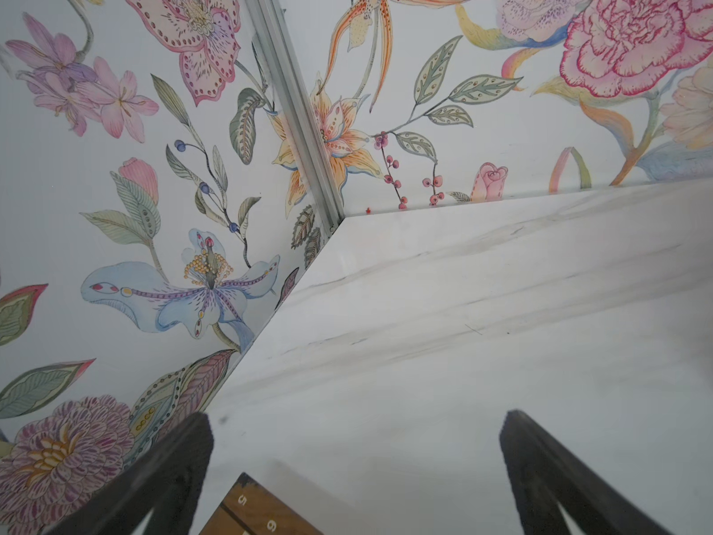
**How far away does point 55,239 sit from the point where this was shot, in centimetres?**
~24.2 cm.

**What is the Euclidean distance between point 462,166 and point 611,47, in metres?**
~0.202 m.

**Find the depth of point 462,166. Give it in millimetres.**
~464 mm.

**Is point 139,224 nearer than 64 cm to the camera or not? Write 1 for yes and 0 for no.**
1

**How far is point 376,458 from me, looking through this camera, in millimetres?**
~201 mm.

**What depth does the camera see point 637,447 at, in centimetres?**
~16.6 cm.

